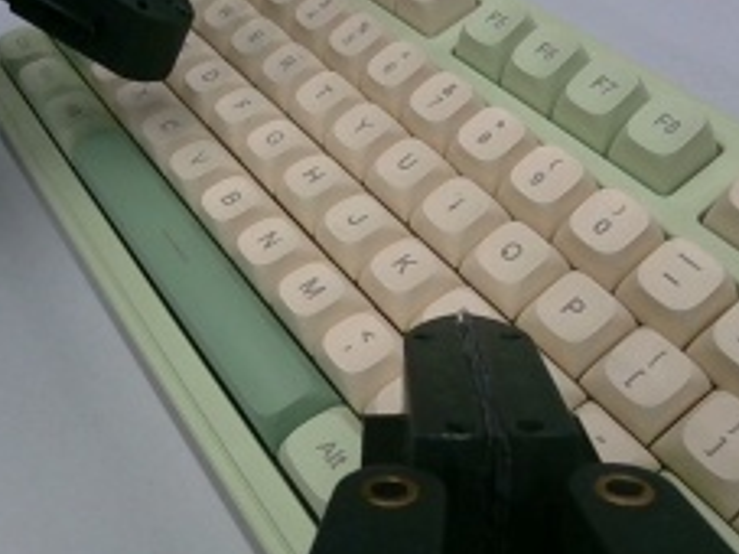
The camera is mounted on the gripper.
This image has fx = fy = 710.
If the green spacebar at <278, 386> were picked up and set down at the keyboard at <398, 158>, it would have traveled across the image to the right.
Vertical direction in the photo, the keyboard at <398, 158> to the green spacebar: down.
